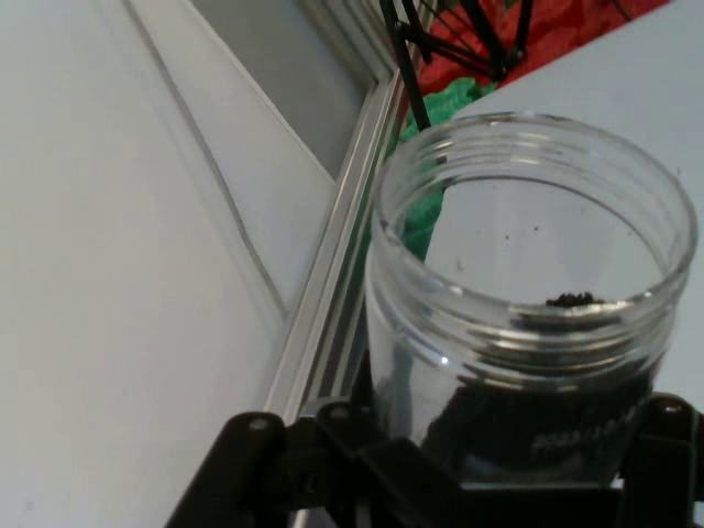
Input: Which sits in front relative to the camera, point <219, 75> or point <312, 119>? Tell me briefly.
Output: Point <219, 75> is closer to the camera.
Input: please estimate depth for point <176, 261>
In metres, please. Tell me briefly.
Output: 0.657m or so.
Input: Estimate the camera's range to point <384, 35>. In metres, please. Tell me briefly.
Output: About 1.078m from the camera.
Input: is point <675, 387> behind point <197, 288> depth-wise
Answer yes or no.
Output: No.
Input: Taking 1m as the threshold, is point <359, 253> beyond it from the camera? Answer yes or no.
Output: No.
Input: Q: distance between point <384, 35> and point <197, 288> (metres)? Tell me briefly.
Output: 0.605m or so.
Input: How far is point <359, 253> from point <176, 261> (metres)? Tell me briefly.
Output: Roughly 0.224m.
